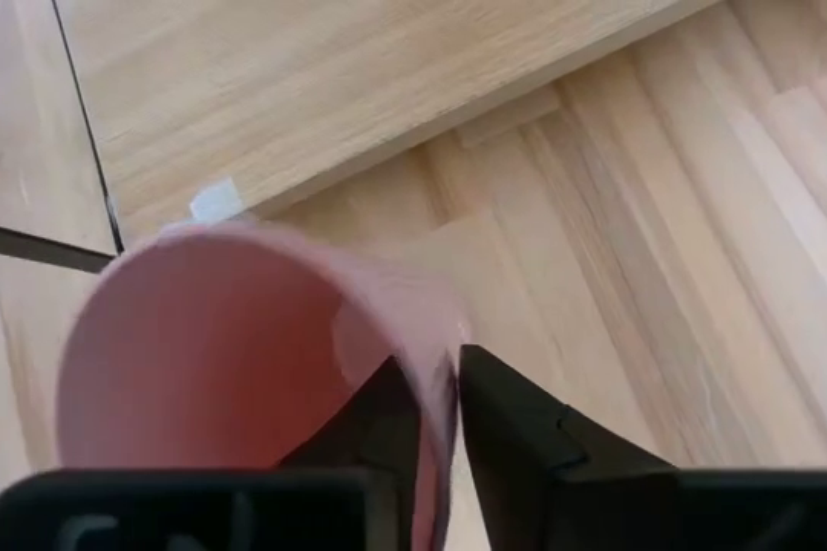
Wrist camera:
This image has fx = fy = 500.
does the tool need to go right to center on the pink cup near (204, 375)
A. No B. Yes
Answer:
A
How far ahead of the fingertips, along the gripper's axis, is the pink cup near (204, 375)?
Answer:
0.024 m
